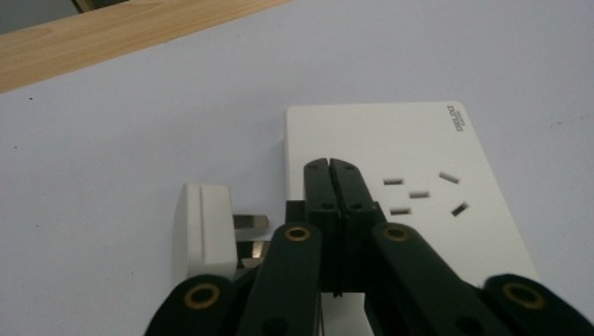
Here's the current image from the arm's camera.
Query: From the camera, how far is the white plug at pixel (205, 231) in inches? Roughly is fine. Say it as you would aloud.
Result: four inches
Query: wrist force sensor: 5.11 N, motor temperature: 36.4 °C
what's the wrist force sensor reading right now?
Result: the wrist force sensor reads 5.11 N.
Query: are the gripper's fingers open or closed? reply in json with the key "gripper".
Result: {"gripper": "closed"}
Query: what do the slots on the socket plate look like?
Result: they're short dark slits, some level and some slanted.
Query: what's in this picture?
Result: a black gripper is in front of a white wall socket plate and a white plug, both on a pale surface with a wood-coloured strip behind.
